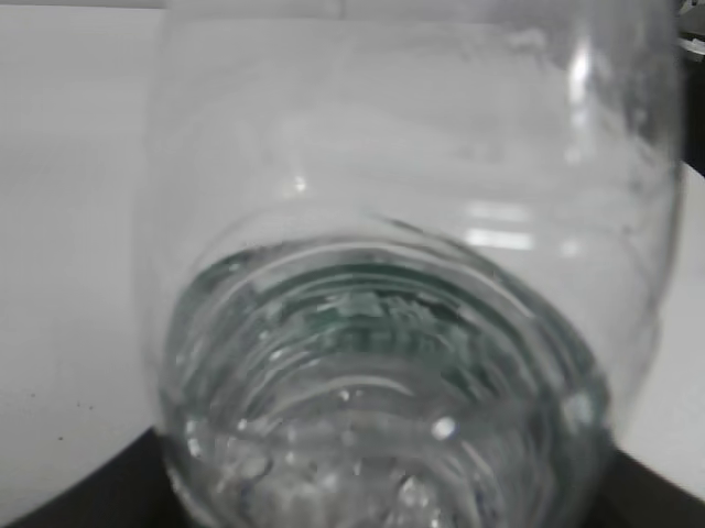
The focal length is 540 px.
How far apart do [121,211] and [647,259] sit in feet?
0.850

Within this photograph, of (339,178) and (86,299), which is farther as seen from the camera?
(339,178)

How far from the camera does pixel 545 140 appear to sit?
36.3cm

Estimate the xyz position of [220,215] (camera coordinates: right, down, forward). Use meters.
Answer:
(-0.067, -0.016, 0.275)

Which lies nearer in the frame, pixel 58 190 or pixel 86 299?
pixel 86 299

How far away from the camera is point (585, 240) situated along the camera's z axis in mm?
280

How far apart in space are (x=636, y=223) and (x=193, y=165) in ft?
0.810

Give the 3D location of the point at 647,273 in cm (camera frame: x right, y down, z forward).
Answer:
(14.1, 1.3, 26.2)

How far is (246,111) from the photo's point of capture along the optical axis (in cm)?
35.4

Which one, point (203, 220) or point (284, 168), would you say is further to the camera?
point (284, 168)

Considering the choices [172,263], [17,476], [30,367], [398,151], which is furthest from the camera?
[398,151]

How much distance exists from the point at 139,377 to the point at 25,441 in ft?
0.119

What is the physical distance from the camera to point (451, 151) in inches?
13.54

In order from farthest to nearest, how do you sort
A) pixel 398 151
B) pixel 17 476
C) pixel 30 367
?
pixel 398 151 → pixel 30 367 → pixel 17 476

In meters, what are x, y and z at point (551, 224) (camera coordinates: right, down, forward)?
(0.106, -0.011, 0.290)

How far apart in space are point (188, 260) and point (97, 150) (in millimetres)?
116

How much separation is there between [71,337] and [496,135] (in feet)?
0.910

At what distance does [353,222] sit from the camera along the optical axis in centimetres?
27.9

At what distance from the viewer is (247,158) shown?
318 mm

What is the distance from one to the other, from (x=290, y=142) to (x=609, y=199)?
0.629 ft

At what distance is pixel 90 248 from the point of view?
0.241 metres

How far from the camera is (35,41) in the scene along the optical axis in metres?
0.454

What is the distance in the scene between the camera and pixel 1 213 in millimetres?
257
